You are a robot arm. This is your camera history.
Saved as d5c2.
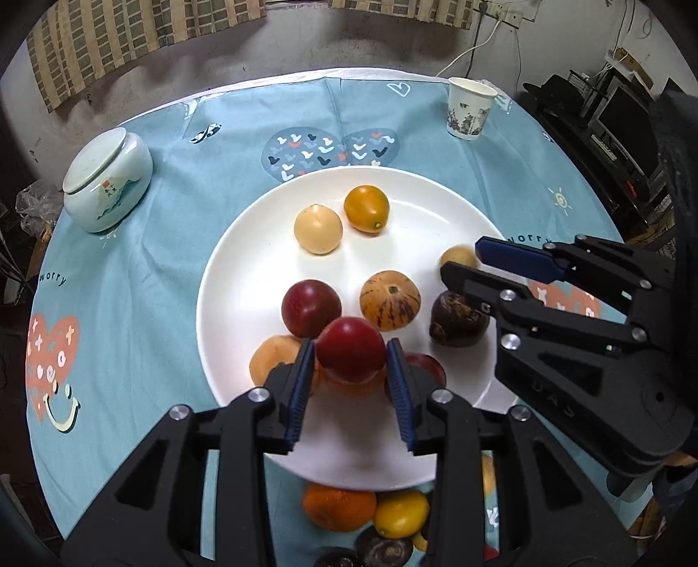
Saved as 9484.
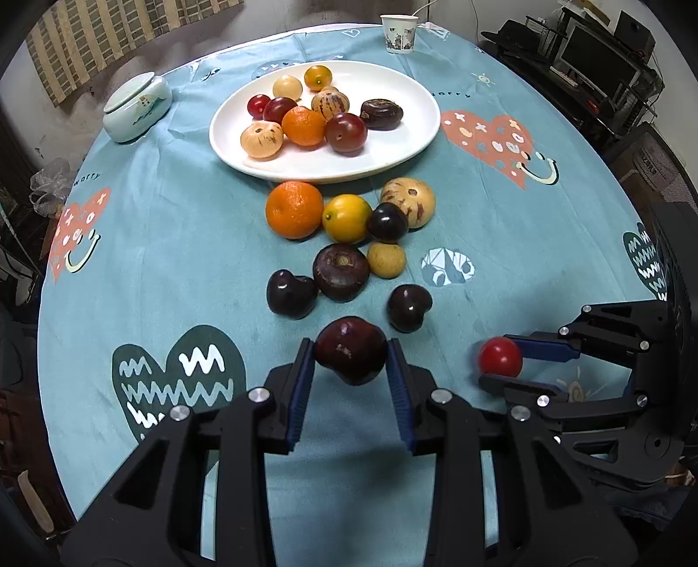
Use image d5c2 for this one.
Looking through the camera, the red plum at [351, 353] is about 4.2 in away.
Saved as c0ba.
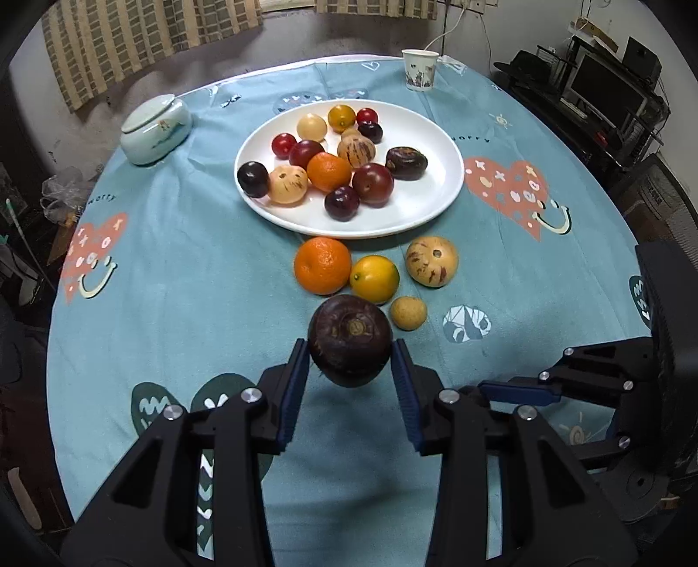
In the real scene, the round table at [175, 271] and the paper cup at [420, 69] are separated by 20.0 in, point to point.
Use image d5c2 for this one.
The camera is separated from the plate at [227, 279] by 7.3 in.
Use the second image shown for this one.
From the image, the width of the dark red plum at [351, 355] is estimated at 1.2 in.
